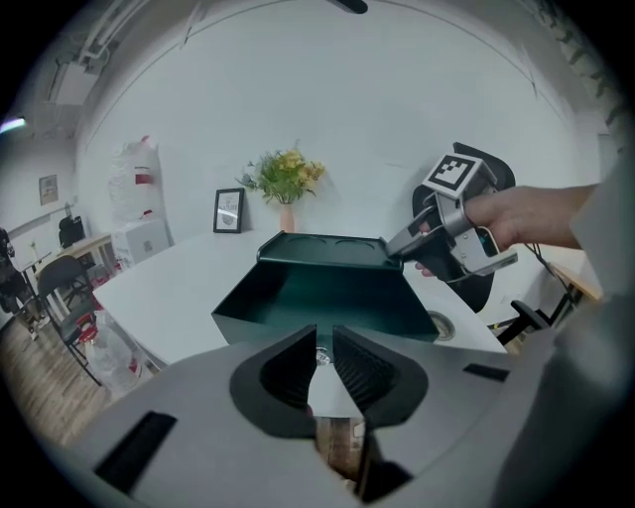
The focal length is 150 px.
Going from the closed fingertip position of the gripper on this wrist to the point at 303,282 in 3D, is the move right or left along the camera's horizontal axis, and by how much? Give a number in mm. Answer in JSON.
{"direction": "left", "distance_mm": 36}

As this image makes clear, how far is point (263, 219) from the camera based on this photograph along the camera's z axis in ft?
2.141

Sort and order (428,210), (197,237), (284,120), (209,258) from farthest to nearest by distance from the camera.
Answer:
(197,237) → (284,120) → (209,258) → (428,210)

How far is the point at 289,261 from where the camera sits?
235 mm

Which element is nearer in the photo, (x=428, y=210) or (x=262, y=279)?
(x=428, y=210)

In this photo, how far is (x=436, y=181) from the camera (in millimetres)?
159

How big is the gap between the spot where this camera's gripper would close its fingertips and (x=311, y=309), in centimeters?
12.7

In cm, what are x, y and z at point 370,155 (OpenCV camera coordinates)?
(20.2, -38.2, 51.5)

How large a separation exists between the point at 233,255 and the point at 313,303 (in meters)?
0.317

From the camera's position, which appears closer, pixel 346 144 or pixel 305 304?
pixel 305 304

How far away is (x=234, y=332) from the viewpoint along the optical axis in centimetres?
14.7

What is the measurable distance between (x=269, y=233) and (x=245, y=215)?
0.160m

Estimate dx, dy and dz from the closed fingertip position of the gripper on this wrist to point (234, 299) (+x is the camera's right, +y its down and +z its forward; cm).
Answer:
(-12.0, 0.9, 6.7)

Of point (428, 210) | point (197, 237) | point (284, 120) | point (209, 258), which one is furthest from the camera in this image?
point (197, 237)

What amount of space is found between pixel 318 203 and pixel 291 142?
0.921 feet

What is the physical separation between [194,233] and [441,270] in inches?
41.34

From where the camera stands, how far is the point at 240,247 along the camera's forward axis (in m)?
0.476

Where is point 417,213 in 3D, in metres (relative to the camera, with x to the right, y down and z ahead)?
(0.372, -0.145, 0.503)

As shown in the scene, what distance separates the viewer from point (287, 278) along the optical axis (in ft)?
0.829

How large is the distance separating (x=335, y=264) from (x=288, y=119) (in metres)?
0.630

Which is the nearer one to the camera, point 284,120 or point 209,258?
point 209,258

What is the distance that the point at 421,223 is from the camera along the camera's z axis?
0.610ft

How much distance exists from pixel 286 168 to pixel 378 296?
41.2cm

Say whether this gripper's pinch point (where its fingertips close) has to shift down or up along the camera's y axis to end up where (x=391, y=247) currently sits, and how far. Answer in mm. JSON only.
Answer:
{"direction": "up", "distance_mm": 60}

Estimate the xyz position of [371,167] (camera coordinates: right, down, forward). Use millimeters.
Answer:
(207, -338, 533)

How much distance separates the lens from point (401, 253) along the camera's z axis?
0.220m

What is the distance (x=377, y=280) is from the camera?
239 millimetres
